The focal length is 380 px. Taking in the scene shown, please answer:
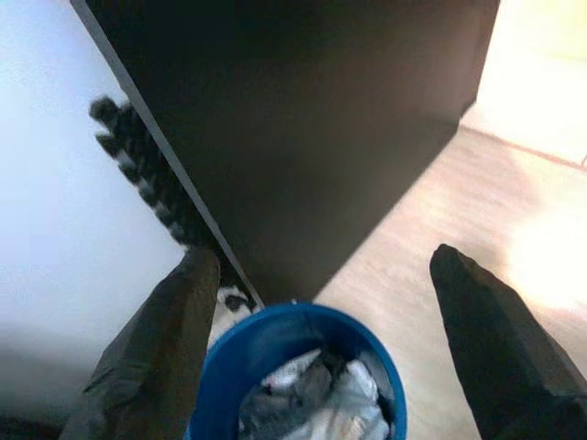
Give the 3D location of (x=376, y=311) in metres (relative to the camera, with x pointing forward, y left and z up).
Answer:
(0.811, -0.178, -0.197)

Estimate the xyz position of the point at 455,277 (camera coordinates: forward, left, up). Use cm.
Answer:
(9.1, -4.0, -1.4)

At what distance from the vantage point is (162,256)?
67.1cm

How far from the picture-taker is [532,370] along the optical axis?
64mm

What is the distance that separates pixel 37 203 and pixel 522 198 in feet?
3.275

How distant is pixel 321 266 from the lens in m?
0.792

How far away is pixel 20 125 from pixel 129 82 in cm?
18.2

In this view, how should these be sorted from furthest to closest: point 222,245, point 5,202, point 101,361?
point 222,245 > point 5,202 > point 101,361

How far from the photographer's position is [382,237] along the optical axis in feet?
3.012

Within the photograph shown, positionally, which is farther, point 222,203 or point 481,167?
point 481,167

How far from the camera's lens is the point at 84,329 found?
0.626 metres

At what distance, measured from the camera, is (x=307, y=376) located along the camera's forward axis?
53.9cm

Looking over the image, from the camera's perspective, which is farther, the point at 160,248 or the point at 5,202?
the point at 160,248

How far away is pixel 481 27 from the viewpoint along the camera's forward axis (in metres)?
0.838

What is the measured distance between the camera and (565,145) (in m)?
0.992

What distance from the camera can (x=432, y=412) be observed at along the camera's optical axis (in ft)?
2.209

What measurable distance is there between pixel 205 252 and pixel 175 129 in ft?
1.049

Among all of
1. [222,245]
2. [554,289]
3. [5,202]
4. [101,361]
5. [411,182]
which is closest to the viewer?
[101,361]

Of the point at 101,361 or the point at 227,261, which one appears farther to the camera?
the point at 227,261

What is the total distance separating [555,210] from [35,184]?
3.393 ft

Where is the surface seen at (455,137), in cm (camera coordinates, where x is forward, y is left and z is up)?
(108.9, -47.3, 24.5)

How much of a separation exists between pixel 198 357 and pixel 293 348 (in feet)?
2.037

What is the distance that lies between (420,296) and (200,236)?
1.604 feet
